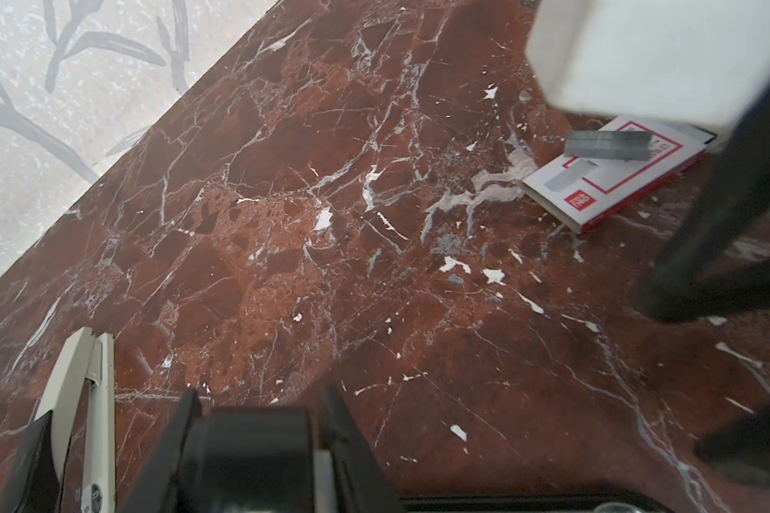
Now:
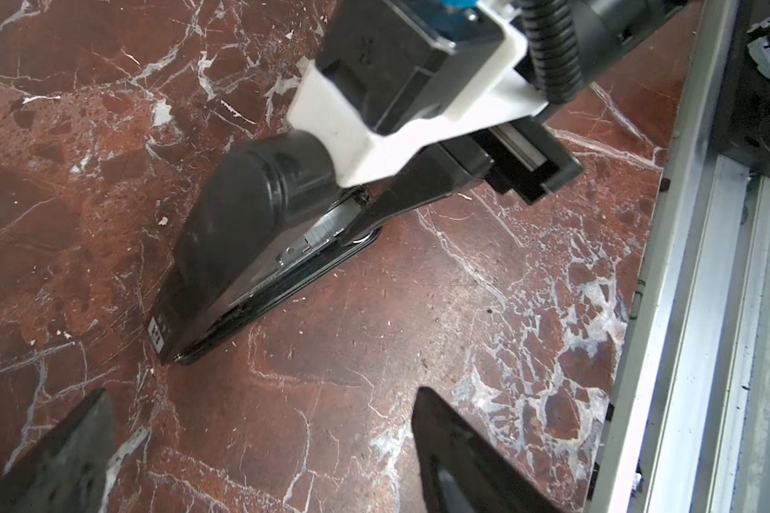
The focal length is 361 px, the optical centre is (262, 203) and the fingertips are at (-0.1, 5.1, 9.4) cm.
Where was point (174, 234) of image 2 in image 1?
[302, 334]
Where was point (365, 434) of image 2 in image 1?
out of view
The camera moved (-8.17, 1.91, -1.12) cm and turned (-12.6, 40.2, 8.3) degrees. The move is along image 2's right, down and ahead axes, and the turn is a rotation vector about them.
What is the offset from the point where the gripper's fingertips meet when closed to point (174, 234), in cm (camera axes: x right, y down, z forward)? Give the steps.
Match in image 1: (302, 334)
Lens distortion: small
Corrected for the turn = (302, 334) rotated by (12.6, -40.2, -8.3) degrees = (42, 274)
Parallax in x = 42 - 174 = -132 px
Pixels from centre = 42 - 262 = -220 px
Depth = (focal length · move right - pixels from centre · move ahead) / parallax = (361 · (-8.17) - (-220) · (-1.12)) / (-132) = (-2949.37 - 246.4) / (-132) = -3195.77 / (-132) = 24.2 cm
Right of the camera ≈ -5.8 cm
Down from the camera ≈ 1.9 cm
From the fingertips = (right, down, depth) - fingertips = (-5.8, 1.9, 24.2) - (-0.1, 5.1, 9.4) = (-5.7, -3.2, 14.8) cm
Would the fingertips close on that exact spot? no
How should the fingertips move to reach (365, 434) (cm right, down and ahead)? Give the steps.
Match in image 1: out of view, so can't triangulate
Depth by eye ≈ 20.7 cm
Right of the camera ≈ 5.9 cm
Down from the camera ≈ 12.4 cm
From the fingertips = (right, down, depth) - fingertips = (5.9, 12.4, 20.7) - (-0.1, 5.1, 9.4) = (6.0, 7.3, 11.3) cm
Would the fingertips close on that exact spot? no
